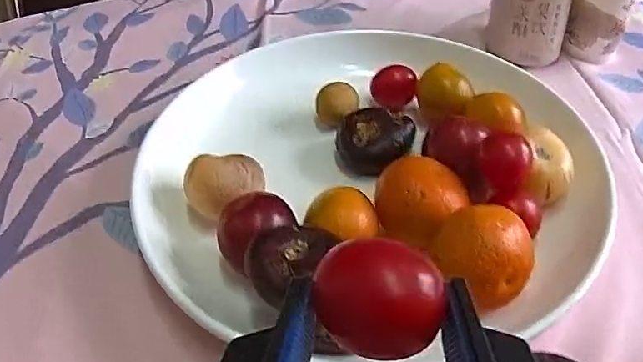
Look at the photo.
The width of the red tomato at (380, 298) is 31 mm.
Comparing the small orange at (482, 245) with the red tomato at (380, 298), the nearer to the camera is the red tomato.
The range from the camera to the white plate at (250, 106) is 323 mm.
